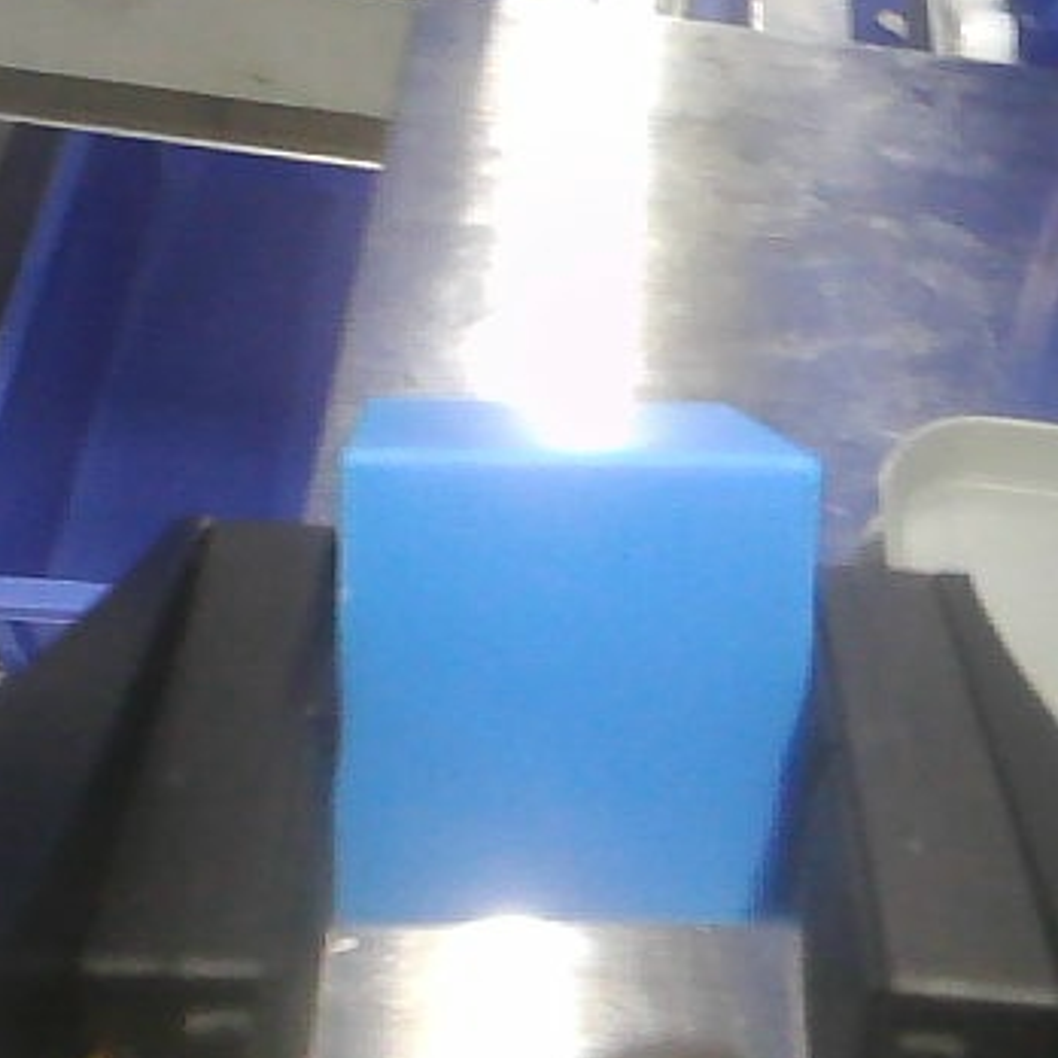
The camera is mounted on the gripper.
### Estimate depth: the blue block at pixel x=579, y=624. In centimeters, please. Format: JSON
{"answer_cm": 10.5}

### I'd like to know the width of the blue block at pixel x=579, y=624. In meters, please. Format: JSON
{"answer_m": 0.033}

